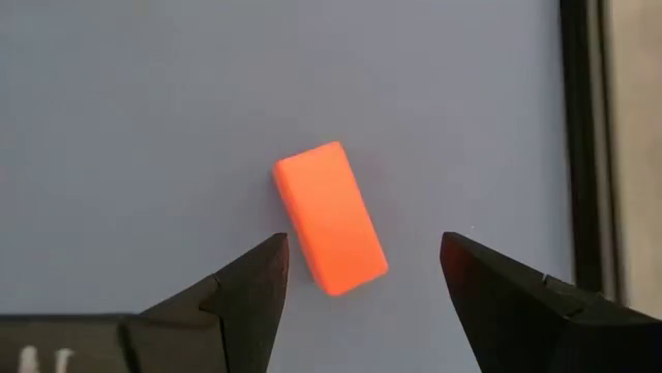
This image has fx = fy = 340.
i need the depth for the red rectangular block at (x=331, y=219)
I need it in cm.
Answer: 14.3 centimeters
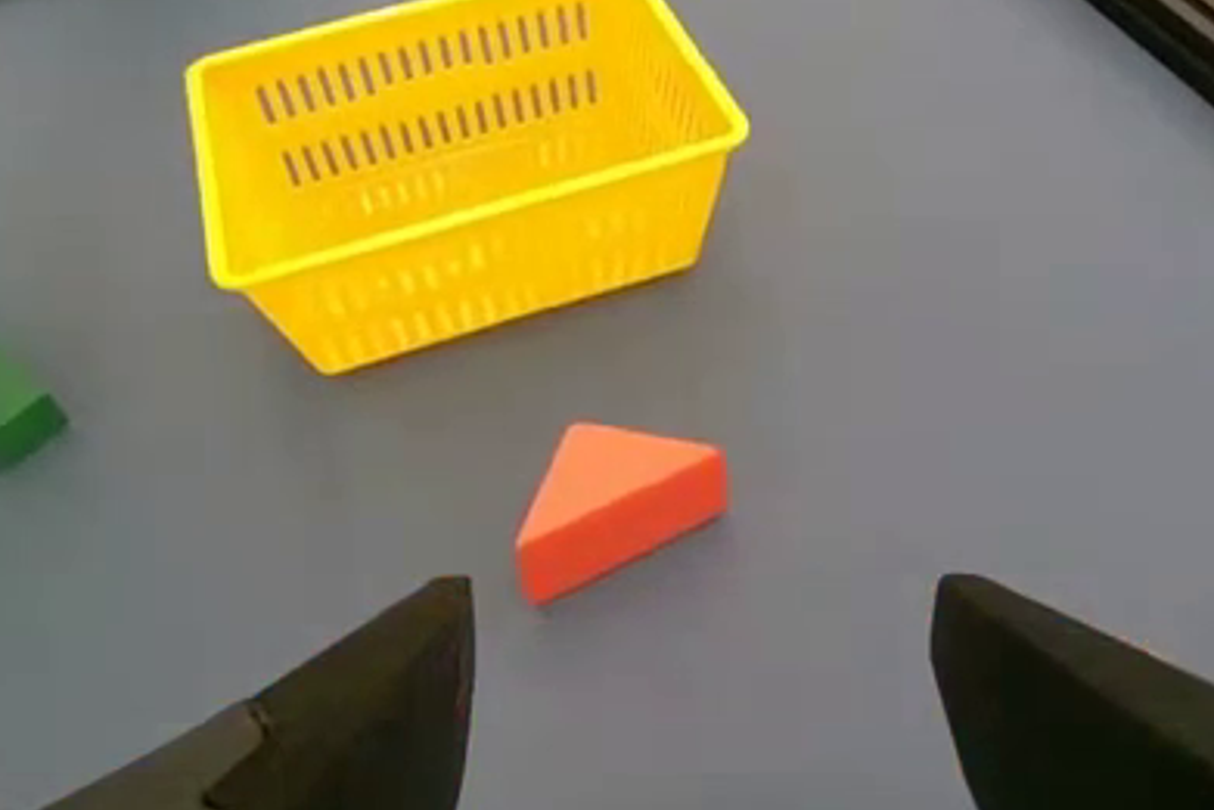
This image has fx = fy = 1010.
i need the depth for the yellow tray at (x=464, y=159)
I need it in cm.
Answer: 36.1 centimeters
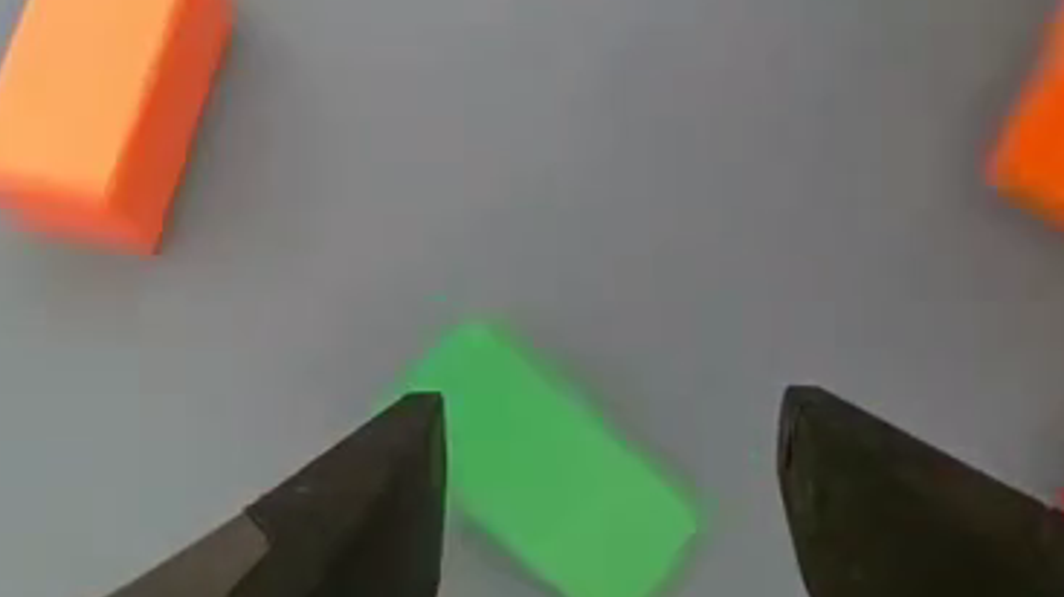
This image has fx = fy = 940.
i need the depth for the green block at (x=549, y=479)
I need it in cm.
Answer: 16.8 centimeters
